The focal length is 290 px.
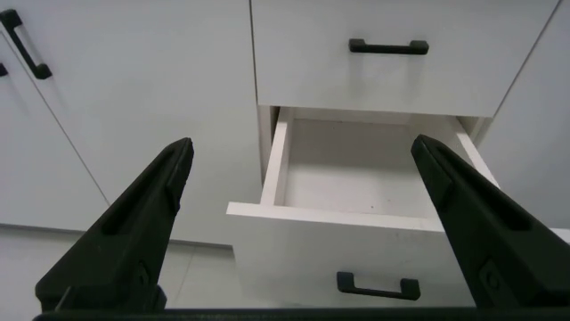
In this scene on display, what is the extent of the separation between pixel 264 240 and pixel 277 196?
9.8cm

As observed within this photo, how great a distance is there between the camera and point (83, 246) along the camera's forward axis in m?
0.07

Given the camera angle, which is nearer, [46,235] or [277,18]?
[277,18]

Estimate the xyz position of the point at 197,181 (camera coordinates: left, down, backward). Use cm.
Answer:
(18.1, 3.4, -61.4)

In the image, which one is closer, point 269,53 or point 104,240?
point 104,240

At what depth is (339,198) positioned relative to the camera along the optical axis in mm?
563

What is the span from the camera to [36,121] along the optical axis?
0.56 m

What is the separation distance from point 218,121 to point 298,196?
0.20 m

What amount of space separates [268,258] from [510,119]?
436mm

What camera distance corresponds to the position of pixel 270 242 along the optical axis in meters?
0.35

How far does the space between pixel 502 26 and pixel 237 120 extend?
401 millimetres

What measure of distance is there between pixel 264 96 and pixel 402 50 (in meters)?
0.21

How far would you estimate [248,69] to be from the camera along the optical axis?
0.44 meters

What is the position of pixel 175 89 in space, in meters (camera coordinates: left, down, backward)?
(0.178, -0.125, -0.479)

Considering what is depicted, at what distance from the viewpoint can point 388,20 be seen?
38.3 cm

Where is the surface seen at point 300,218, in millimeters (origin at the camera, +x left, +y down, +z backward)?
(-19, 58, -321)

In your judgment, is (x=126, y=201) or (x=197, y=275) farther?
(x=197, y=275)

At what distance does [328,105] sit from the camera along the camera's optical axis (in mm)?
472

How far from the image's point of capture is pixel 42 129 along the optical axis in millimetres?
571

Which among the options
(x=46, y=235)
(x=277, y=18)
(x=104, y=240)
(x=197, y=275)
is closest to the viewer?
(x=104, y=240)

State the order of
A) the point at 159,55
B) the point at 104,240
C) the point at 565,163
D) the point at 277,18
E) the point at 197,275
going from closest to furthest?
1. the point at 104,240
2. the point at 277,18
3. the point at 159,55
4. the point at 565,163
5. the point at 197,275

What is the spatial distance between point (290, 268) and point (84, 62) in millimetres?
454

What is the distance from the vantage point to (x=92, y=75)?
1.572 feet
